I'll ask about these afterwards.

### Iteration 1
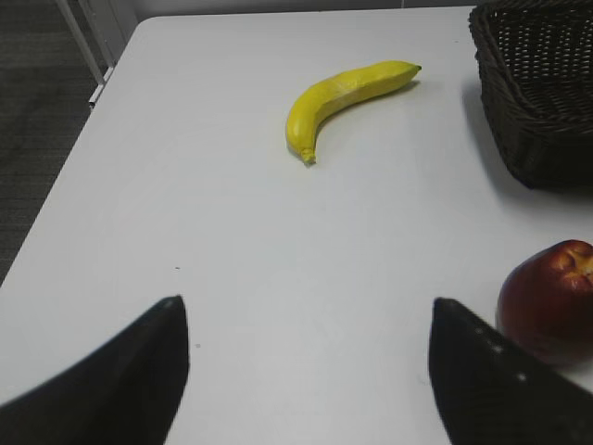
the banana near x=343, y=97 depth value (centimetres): 49.2

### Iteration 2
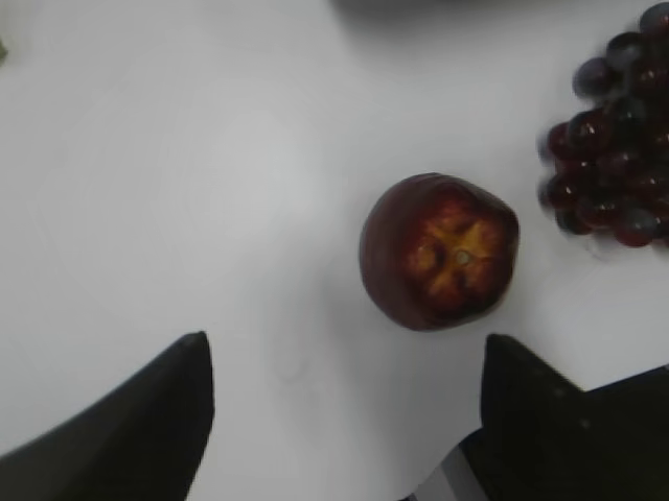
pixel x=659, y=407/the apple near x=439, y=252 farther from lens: pixel x=659, y=407
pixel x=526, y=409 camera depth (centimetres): 9.5
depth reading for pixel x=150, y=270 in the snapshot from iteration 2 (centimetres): 27.7

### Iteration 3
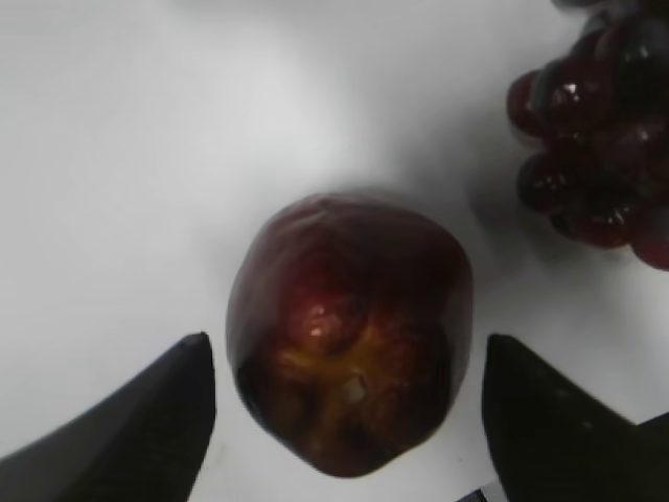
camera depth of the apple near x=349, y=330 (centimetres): 11.2
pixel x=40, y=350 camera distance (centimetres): 19.8
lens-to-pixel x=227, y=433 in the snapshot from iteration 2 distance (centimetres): 28.4

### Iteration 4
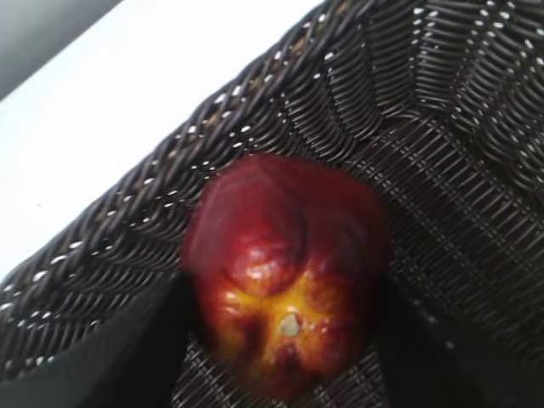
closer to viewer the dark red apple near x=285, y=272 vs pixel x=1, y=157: dark red apple near x=285, y=272
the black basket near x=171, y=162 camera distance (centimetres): 15.6
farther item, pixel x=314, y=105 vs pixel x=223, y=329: pixel x=314, y=105
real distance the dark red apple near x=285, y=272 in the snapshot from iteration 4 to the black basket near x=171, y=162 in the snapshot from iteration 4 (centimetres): 7.2
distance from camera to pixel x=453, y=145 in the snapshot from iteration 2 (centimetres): 27.4
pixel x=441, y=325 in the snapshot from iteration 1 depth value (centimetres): 10.8
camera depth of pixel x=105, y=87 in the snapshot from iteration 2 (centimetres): 27.1
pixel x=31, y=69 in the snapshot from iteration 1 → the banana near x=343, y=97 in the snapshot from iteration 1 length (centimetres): 184.1
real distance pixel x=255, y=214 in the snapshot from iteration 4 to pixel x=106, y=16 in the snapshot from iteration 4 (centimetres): 23.6
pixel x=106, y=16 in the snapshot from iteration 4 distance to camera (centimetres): 28.3
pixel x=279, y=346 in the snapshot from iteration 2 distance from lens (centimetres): 28.0
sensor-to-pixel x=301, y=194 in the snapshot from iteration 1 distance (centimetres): 43.5
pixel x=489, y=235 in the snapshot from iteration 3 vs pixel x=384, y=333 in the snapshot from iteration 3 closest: pixel x=384, y=333 in the snapshot from iteration 3
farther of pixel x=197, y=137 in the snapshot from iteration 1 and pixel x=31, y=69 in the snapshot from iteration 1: pixel x=31, y=69 in the snapshot from iteration 1
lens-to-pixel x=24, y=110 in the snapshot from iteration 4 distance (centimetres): 28.5
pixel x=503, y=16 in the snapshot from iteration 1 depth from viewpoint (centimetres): 46.5
